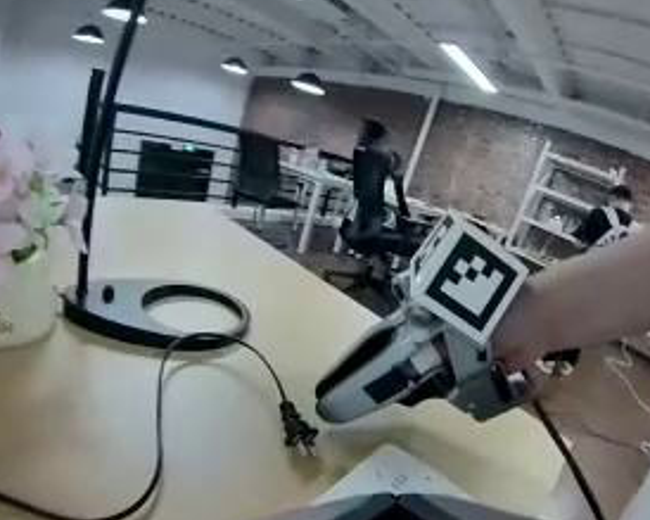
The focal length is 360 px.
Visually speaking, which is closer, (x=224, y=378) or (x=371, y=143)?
(x=224, y=378)

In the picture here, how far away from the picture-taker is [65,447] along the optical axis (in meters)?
0.209

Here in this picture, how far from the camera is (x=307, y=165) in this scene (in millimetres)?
3486

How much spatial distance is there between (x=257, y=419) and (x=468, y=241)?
8.95 inches

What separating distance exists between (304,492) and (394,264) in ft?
10.784

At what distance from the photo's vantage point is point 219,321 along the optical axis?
1.425 ft

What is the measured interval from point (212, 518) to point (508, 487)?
0.258 meters

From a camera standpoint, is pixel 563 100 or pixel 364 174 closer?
pixel 364 174

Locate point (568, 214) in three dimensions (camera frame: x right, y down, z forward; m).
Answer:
(2.884, -0.620, 3.739)

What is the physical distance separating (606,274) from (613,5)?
130.68 inches

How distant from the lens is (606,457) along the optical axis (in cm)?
148.8

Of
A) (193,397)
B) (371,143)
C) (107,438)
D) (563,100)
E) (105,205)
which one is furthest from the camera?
(563,100)

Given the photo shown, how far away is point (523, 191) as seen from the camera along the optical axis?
13.256 ft

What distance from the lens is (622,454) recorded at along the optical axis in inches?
59.88

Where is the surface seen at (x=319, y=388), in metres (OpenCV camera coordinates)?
(-0.007, 0.113, 0.306)

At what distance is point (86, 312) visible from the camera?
34.3cm

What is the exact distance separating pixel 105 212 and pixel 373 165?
1.853 meters

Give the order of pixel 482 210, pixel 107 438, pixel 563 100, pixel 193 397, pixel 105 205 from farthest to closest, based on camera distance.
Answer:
pixel 482 210
pixel 563 100
pixel 105 205
pixel 193 397
pixel 107 438

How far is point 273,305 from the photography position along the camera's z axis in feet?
1.705

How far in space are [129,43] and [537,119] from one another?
15.435 ft

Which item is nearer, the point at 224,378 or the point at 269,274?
the point at 224,378

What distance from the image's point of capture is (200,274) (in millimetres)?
556

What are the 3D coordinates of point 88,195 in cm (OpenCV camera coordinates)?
(-23.4, -6.7, 33.3)
